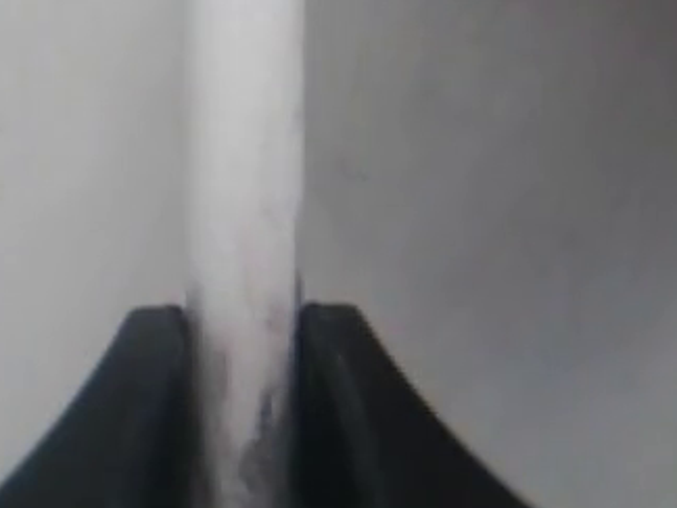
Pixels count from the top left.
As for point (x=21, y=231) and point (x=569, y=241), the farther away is point (x=21, y=231).
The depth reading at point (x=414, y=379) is twenty-six centimetres.
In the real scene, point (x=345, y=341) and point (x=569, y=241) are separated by fourteen centimetres, point to point.
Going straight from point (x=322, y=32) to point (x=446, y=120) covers four centimetres.
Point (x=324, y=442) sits ten centimetres from the camera.
